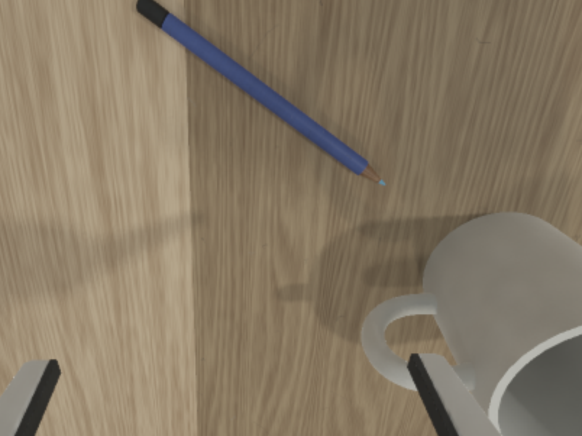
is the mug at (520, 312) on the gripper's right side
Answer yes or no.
Yes.
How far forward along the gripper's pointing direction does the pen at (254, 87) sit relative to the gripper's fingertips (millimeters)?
~127 mm.
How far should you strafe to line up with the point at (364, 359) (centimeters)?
Right: 7.6 cm.
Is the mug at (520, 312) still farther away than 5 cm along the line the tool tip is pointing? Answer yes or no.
No.
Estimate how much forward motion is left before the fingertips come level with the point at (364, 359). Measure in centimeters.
~10.6 cm.
